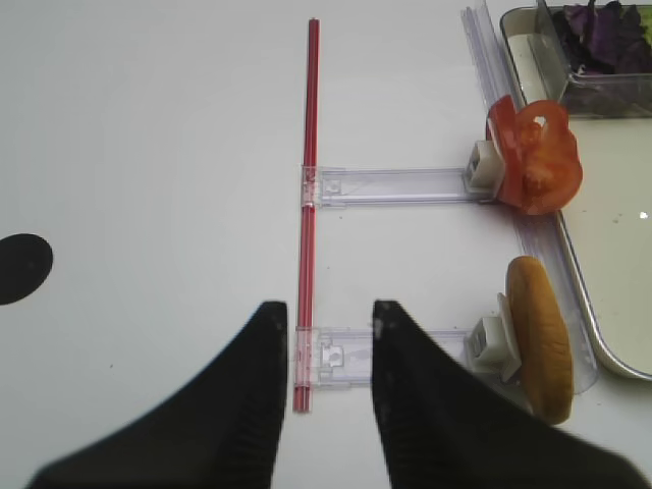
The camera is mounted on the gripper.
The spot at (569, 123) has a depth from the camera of 17.3in.
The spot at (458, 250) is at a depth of 14.8in.
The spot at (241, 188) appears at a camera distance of 16.3in.
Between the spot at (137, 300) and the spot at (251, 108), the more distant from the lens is the spot at (251, 108).
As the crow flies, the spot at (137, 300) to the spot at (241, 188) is 4.7in.
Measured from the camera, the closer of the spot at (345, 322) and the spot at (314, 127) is the spot at (345, 322).
